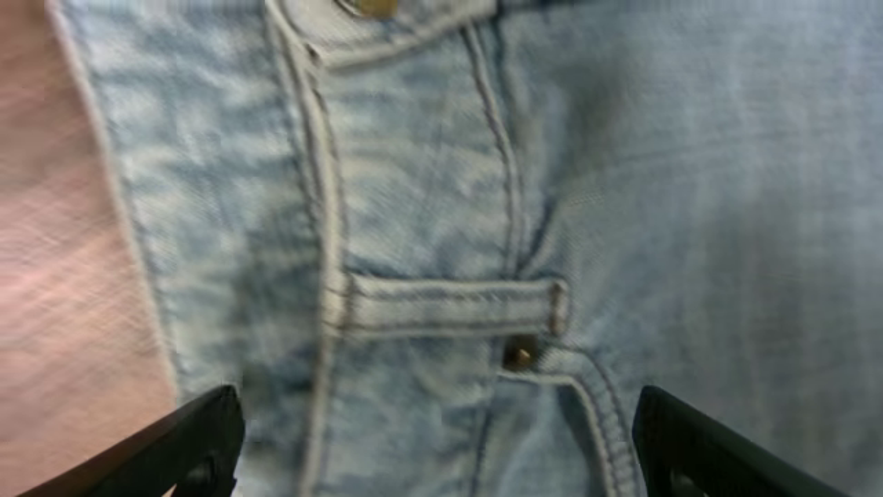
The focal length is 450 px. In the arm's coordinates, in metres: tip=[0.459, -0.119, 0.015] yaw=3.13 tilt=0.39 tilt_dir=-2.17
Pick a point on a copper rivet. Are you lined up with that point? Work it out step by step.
Copper rivet: pixel (520, 354)
Going straight down, the gripper lands at: (420, 370)
Offset right in the image ~ 0.028 m
Offset up in the image ~ 0.002 m
Image right, in the arm's axes = (cos(yaw), sin(yaw)) = (cos(3.13), sin(3.13)) = (-1.000, 0.012)
Image up, in the arm's axes = (-sin(yaw), cos(yaw)) = (-0.012, -1.000)
Move = offset right * image right + offset up * image up = 0.028 * (-1.000, 0.012) + 0.002 * (-0.012, -1.000) = (-0.028, -0.002) m
New position = tip + move = (0.459, -0.119) + (-0.028, -0.002) = (0.431, -0.121) m
Distance to move = sqrt((-0.028)**2 + (-0.002)**2) = 0.028 m
Lined up (within 0.02 m)? 0.028 >= 0.02, so no
